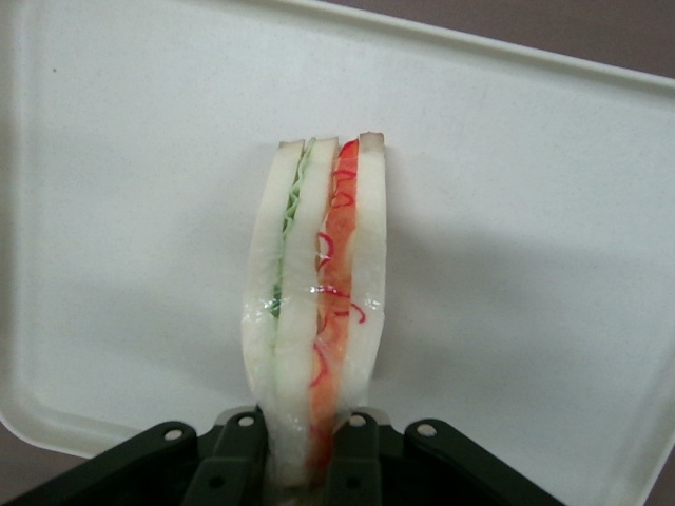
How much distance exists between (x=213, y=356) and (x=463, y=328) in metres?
0.14

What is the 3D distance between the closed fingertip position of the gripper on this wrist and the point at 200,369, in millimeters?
100

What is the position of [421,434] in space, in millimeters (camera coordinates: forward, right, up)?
(108, 21, -47)

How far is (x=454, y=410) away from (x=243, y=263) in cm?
14.3

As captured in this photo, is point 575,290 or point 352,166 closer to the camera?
point 352,166

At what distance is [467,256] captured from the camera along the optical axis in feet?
0.68

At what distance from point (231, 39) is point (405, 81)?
0.08 meters

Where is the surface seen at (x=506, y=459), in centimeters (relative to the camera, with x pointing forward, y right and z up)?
(23.5, 9.6, -11.6)

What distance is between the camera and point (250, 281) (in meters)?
0.13

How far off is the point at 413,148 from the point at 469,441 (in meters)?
0.14

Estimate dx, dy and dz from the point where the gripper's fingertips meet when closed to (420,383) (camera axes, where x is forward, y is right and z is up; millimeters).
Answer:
(64, 57, -17)

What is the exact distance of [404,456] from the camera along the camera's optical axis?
0.352 feet

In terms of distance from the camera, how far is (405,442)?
4.33 inches

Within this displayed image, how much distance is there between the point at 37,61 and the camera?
19.9cm

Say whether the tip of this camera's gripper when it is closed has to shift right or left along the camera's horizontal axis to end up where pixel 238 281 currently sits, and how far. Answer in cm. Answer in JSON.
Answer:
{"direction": "left", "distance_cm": 4.3}

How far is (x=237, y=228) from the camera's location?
21.3 centimetres

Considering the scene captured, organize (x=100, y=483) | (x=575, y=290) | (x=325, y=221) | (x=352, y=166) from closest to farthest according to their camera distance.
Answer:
(x=100, y=483) → (x=325, y=221) → (x=352, y=166) → (x=575, y=290)

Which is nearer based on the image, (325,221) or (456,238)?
(325,221)

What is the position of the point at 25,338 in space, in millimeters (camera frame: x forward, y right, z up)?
(238, -184, -47)

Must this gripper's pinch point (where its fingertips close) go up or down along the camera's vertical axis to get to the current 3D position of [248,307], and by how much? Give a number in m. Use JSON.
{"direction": "up", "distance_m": 0.037}

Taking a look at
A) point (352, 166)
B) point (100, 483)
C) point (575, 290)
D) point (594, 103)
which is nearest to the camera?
point (100, 483)

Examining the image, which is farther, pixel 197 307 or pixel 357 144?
pixel 197 307

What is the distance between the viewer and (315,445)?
11.5 cm

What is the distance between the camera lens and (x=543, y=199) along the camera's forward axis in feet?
0.65

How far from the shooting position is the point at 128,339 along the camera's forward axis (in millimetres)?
234

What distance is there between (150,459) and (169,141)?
155 mm

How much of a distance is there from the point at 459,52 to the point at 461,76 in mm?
10
